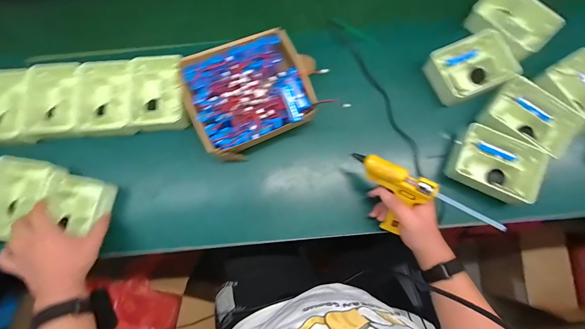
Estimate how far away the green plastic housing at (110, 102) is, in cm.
59.5
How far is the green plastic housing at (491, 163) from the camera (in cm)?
55.2
